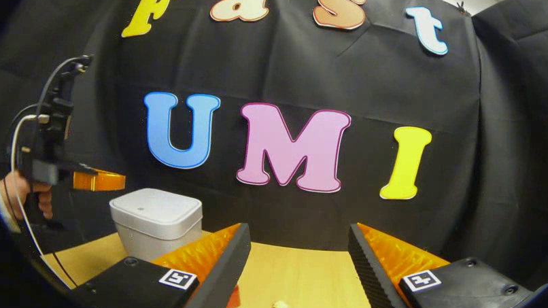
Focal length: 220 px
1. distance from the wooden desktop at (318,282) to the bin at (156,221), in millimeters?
595mm.
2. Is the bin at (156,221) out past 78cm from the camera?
No.
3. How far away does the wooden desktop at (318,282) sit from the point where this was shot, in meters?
0.650m.
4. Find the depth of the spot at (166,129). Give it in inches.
30.7in.
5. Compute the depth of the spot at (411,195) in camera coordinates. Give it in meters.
0.801m.
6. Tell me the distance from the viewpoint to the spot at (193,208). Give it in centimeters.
52.2cm.
